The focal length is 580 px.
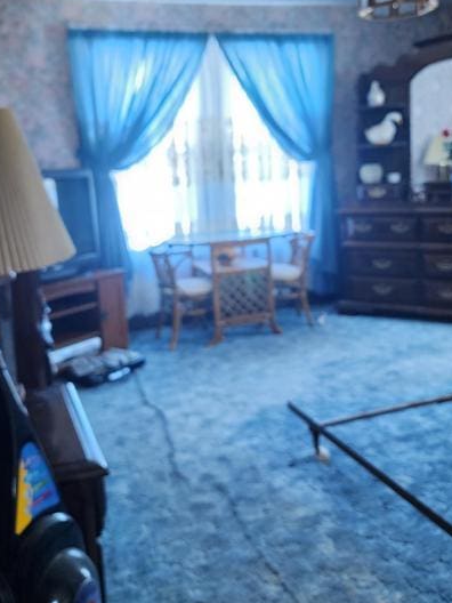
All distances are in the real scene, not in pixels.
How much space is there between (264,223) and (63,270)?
1.80 metres

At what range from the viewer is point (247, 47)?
4310mm

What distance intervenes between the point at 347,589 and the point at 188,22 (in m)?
3.83

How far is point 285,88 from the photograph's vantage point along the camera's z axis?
4.46m

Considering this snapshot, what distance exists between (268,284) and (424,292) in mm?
1216

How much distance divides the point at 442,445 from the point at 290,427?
669mm

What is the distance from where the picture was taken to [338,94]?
4.74m

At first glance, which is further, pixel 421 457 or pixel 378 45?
pixel 378 45

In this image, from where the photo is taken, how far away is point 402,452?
2.55m

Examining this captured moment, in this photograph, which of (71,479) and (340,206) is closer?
(71,479)

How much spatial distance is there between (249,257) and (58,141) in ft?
5.48

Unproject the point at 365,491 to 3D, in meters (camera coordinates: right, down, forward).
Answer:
(0.53, 0.71, 2.30)

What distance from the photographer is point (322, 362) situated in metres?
3.66

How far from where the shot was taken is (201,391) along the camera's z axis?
3.34m

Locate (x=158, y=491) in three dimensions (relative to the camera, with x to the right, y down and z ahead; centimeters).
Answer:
(-27, 74, 238)

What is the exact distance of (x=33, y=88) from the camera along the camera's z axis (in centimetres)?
392

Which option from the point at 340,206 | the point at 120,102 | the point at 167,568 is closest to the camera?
the point at 167,568

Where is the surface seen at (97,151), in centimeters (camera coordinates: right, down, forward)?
(-92, -108, 408)

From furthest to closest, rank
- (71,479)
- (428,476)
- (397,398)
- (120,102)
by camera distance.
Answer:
1. (120,102)
2. (397,398)
3. (428,476)
4. (71,479)

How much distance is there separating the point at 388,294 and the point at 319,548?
9.34 ft

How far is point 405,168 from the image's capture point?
4683 millimetres

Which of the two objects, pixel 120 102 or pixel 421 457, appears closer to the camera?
pixel 421 457

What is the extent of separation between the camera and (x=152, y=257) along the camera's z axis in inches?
157
